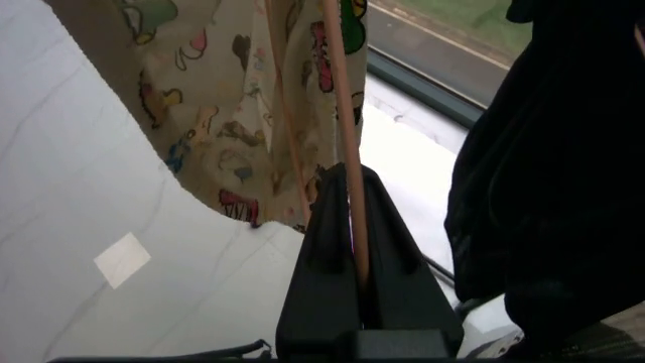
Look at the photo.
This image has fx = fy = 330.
point (34, 216) depth from viewpoint:
44.2 in
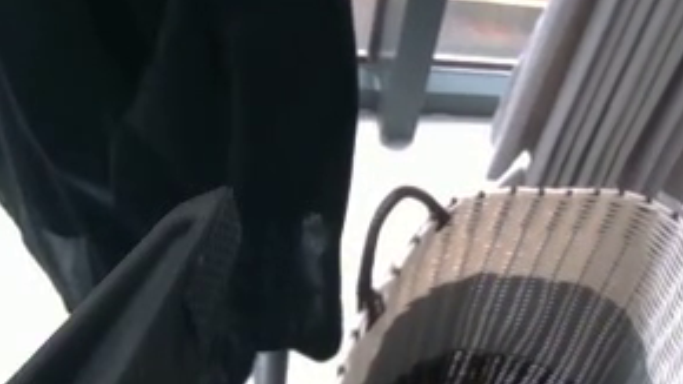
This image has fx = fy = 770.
point (521, 224) depth from viewpoint:
32.6 in
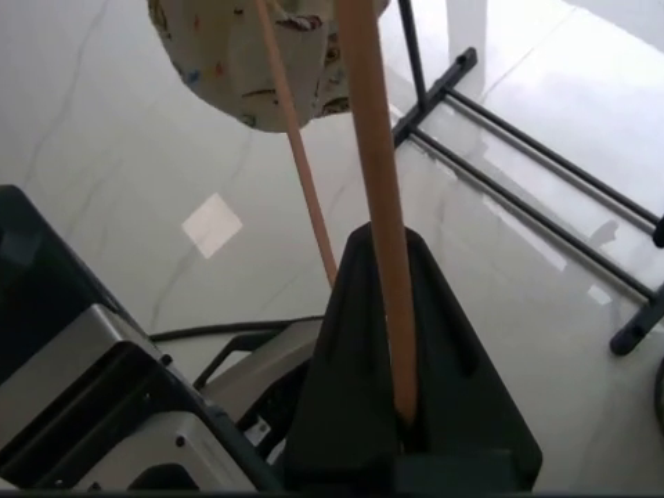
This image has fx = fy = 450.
point (152, 263) depth from viewpoint:
48.0 in
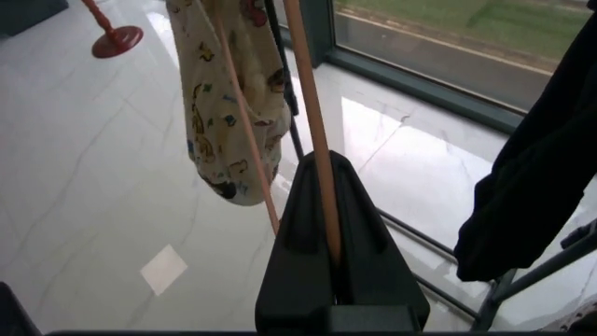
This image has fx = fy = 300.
point (421, 261) depth from viewpoint:
42.4 in
